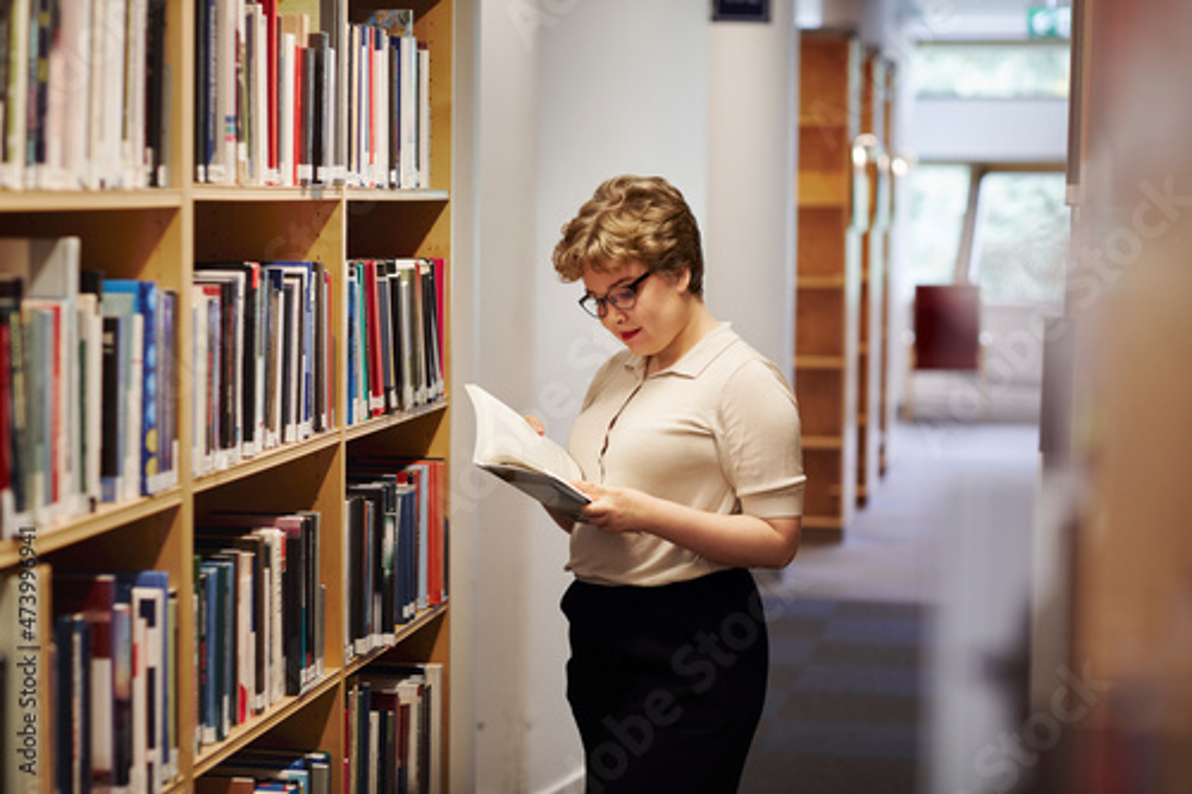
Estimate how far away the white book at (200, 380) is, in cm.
218.4
